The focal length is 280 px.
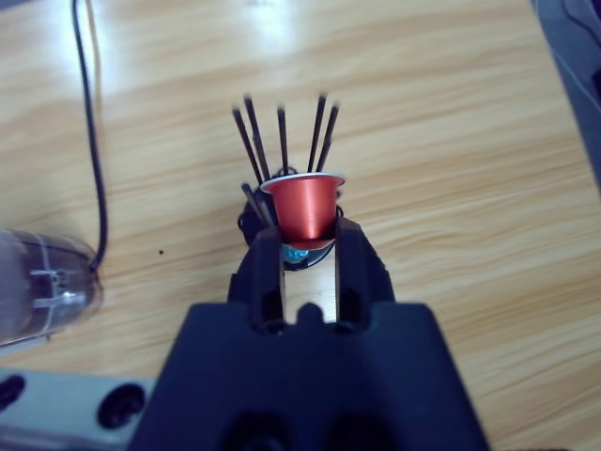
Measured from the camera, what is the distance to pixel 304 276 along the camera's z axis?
0.320m

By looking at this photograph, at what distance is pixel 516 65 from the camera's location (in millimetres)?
359

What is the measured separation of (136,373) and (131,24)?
409 mm

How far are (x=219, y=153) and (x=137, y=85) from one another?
0.418 feet

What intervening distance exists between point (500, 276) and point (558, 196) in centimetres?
13.1

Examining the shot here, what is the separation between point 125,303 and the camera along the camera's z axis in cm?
30.4

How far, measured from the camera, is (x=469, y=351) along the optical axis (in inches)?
12.76

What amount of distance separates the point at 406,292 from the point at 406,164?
154mm

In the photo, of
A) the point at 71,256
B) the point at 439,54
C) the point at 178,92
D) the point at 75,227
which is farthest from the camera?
the point at 439,54

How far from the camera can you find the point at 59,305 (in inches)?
9.59

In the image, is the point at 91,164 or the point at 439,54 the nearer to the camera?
the point at 91,164

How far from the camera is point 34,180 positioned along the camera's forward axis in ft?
1.014

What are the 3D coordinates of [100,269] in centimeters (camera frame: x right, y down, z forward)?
(-22.9, 3.3, 30.6)

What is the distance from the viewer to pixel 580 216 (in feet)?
1.141

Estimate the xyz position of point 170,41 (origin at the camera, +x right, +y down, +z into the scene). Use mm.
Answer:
(-167, -239, 334)

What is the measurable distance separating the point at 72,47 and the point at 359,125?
360 millimetres

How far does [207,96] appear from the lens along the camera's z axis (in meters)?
0.331

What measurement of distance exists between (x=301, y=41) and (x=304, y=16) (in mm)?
35

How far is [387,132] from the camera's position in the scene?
34.1 centimetres

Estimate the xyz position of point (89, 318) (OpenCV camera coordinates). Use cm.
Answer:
(-23.5, 8.5, 29.6)

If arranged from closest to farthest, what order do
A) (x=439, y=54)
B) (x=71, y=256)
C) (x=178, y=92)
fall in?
(x=71, y=256) < (x=178, y=92) < (x=439, y=54)

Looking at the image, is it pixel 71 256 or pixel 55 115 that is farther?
pixel 55 115
